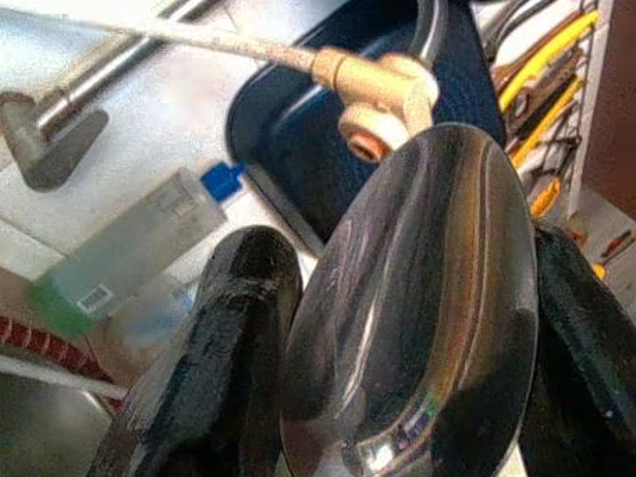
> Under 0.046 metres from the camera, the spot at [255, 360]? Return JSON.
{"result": false}
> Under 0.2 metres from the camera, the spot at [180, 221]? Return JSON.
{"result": false}
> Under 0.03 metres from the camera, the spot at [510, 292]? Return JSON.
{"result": false}
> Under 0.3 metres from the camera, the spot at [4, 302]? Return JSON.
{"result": false}
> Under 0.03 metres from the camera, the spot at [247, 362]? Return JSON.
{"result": false}
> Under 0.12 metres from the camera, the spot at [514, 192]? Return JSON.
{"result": true}
